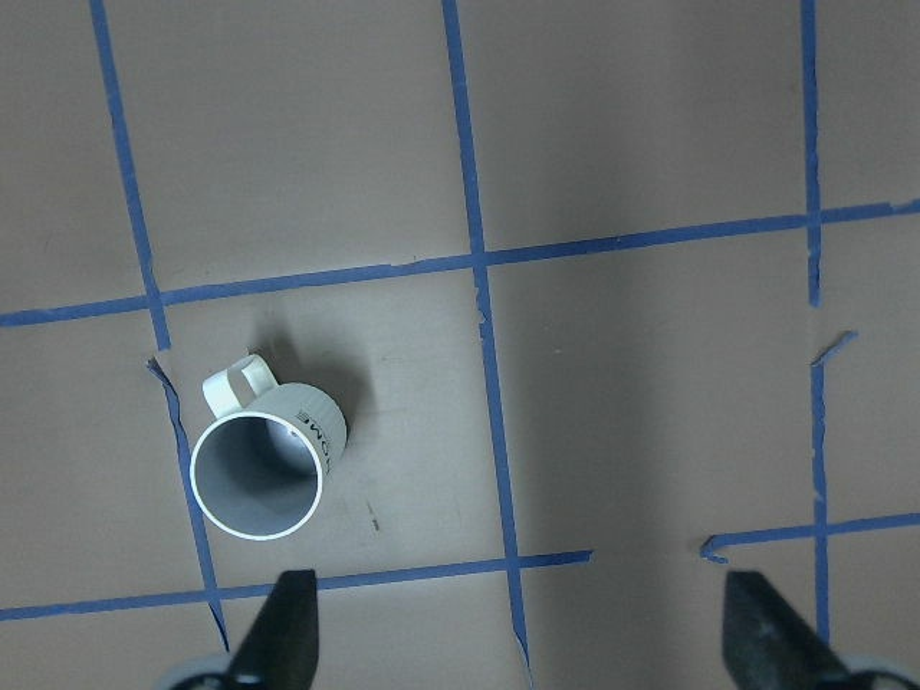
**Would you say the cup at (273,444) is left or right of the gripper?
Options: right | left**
left

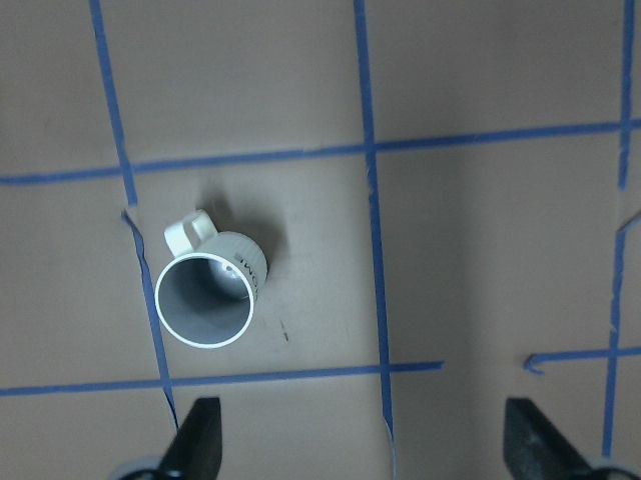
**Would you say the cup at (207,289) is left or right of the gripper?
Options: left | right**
left

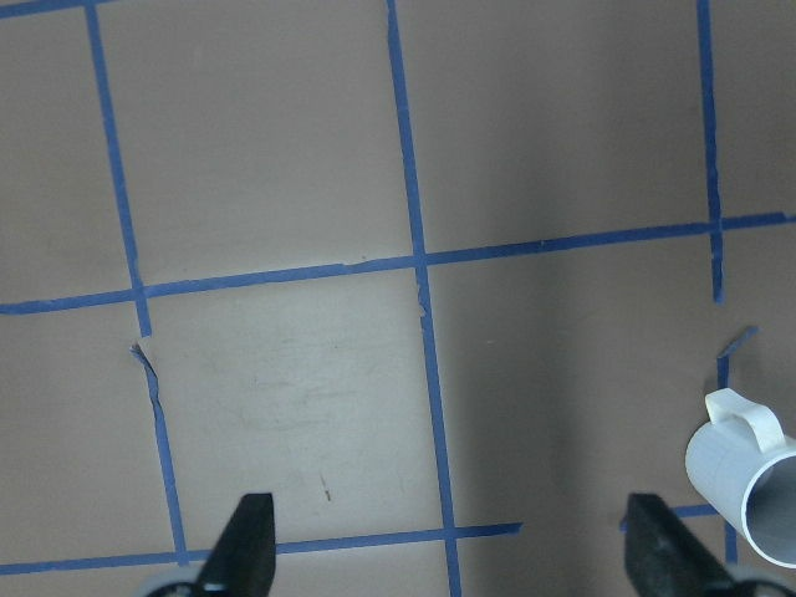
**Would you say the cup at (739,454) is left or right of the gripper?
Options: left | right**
right

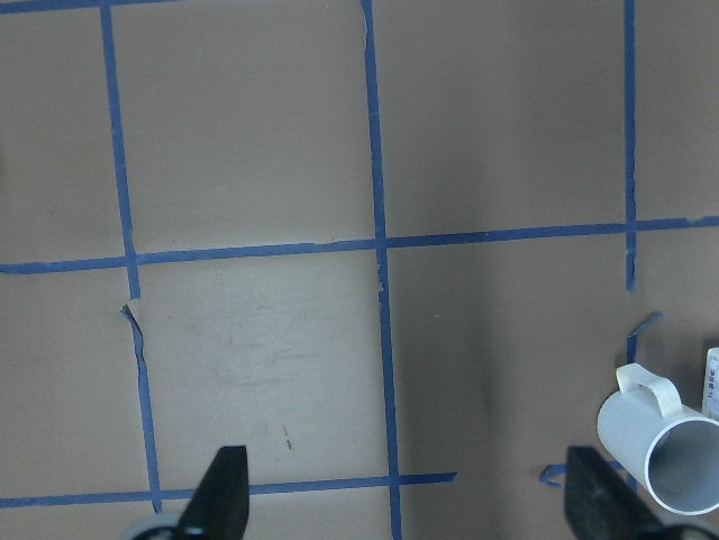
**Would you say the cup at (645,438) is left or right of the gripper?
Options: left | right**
right

